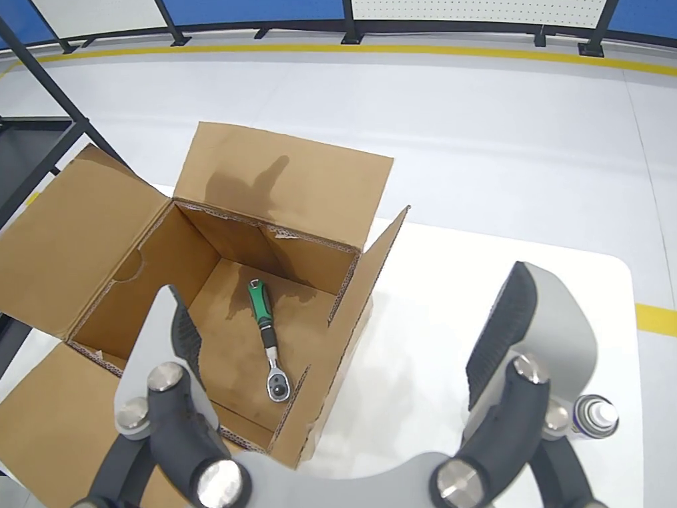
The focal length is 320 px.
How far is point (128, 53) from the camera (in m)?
2.453
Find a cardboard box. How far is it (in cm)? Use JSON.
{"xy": [284, 211], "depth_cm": 39.5}
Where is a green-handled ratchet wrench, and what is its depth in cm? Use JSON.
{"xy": [278, 384], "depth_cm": 43.9}
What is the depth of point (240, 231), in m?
0.458
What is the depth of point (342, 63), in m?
1.992
